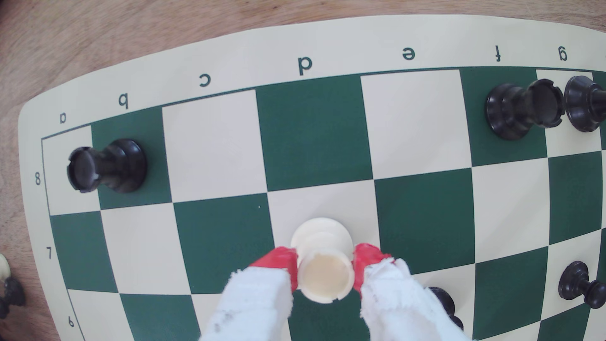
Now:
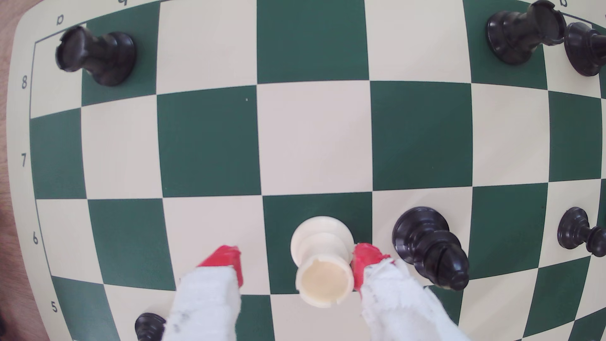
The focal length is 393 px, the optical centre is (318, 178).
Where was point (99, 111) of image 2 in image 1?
[119, 215]
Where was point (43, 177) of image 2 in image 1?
[72, 270]
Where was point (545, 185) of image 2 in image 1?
[546, 248]
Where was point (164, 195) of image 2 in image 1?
[192, 292]
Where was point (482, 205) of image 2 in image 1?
[485, 277]
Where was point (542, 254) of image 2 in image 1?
[544, 308]
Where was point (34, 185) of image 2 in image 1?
[63, 276]
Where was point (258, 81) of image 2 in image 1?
[269, 189]
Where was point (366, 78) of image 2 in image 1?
[371, 177]
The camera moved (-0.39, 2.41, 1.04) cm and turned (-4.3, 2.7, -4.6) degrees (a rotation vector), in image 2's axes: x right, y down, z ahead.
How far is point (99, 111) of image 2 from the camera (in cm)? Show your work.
Match in image 1: (119, 215)
Lens distortion: too large to triangulate
Estimated depth ≈ 12.7 cm
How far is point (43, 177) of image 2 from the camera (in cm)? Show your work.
Match in image 1: (72, 270)
Lens distortion: too large to triangulate
Estimated depth ≈ 13.0 cm
